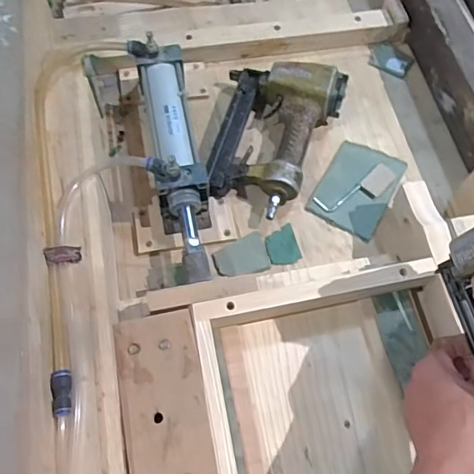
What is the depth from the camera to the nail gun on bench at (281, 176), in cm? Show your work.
Opposite edges: (307, 62), (267, 219)
Real span across the view: about 21.5 cm
Span in the image = sqrt((307 - 267)^2 + (219 - 62)^2) = 162 px
Focal length: about 490 px
Depth = focal length * real span / span in the image = 490 * 21.5 / 162 = 65.0 cm
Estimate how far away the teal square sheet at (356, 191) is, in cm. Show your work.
Opposite edges: (376, 149), (335, 227)
Real span across the view: about 11.6 cm
Span in the image = sqrt((376 - 335)^2 + (227 - 149)^2) = 88 px
Depth = focal length * real span / span in the image = 490 * 11.6 / 88 = 64.6 cm
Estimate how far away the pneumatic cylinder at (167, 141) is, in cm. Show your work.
Opposite edges: (148, 31), (202, 281)
Real span across the view: about 31.5 cm
Span in the image = sqrt((202 - 148)^2 + (281 - 31)^2) = 256 px
Depth = focal length * real span / span in the image = 490 * 31.5 / 256 = 60.3 cm
